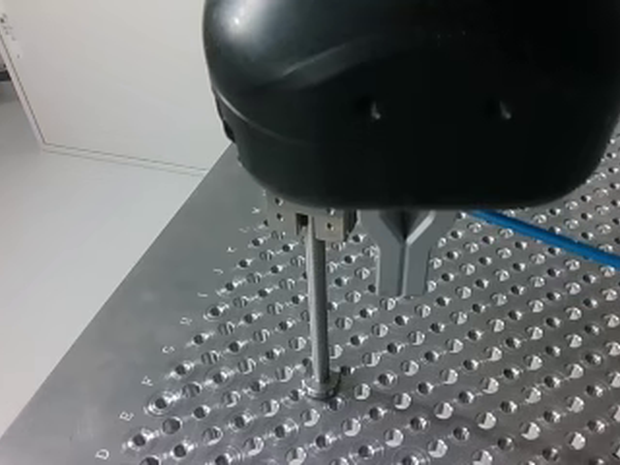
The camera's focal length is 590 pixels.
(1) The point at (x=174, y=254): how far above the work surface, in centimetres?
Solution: About 0.0 cm
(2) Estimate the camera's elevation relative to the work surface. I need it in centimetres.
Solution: About 24.6 cm
